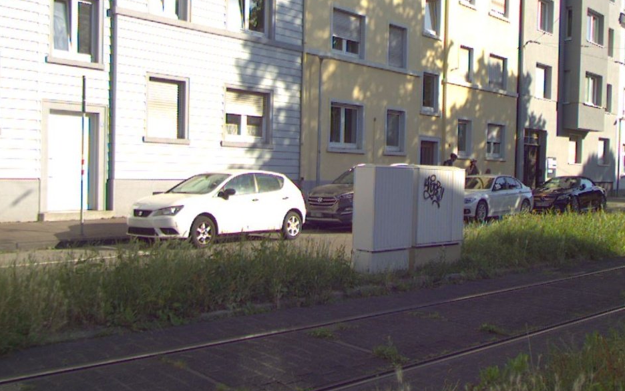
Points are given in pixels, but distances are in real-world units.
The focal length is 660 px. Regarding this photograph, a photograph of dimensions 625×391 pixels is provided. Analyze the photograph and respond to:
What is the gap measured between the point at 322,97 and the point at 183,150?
5.59 metres

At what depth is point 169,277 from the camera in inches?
263

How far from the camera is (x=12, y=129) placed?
13.9 m

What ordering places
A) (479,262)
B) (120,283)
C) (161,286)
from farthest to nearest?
(479,262) → (161,286) → (120,283)

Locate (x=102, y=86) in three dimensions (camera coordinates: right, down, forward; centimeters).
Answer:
(-492, -246, 1547)

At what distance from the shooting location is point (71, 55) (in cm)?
1508

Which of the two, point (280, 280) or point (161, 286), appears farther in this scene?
point (280, 280)

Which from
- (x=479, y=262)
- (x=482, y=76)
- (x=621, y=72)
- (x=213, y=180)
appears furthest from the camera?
(x=621, y=72)

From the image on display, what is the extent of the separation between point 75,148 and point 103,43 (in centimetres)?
247

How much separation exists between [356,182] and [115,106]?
8.91 m

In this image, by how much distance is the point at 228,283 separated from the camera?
7.06 metres

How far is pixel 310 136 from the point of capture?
20513 millimetres

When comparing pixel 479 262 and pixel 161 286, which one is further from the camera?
pixel 479 262

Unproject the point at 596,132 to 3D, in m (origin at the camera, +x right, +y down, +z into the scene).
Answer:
(15.92, -3.41, 37.12)

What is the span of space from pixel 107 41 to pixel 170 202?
18.4ft

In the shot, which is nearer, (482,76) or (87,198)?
(87,198)

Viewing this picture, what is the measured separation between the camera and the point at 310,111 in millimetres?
20485

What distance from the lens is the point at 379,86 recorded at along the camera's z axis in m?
22.9

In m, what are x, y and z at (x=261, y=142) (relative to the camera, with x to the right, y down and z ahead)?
(-1.47, -1.46, 18.97)

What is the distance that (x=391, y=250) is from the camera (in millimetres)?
8895

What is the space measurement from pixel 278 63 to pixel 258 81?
95cm

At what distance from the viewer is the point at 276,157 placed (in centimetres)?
1949

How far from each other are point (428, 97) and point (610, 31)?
49.5 ft
